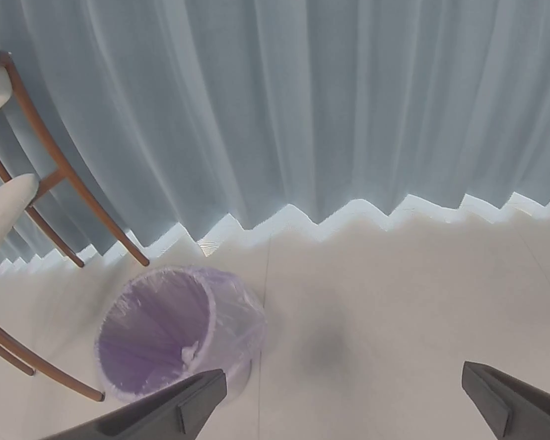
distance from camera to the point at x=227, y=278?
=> around 433 mm
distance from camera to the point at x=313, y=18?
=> around 398 mm
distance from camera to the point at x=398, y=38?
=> around 406 mm
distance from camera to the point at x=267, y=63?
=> around 522 mm
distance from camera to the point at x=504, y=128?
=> around 479 mm
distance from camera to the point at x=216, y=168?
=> around 682 mm
